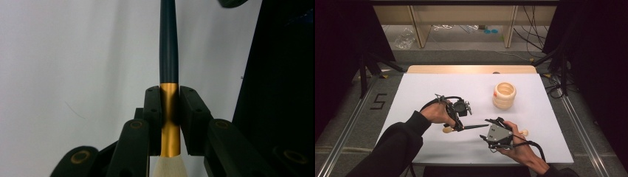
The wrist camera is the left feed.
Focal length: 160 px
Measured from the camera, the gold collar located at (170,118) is 9.0 centimeters away.
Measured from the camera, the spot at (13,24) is 17.8 centimeters away.
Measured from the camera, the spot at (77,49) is 18.5 centimeters away.
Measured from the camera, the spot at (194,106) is 7.3 centimeters away.
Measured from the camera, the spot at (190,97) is 8.1 centimeters away.
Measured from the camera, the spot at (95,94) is 19.1 centimeters away.
